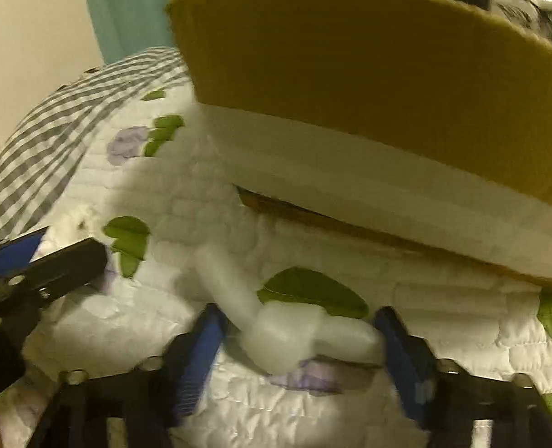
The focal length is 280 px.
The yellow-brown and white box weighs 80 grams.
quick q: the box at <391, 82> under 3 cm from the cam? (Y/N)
N
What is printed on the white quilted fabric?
It has green leaves and purple flowers printed on it.
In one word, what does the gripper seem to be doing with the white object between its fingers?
Grasping
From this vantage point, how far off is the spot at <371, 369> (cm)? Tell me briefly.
I'd say 9.7 cm.
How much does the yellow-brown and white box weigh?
The box weighs 80 grams.
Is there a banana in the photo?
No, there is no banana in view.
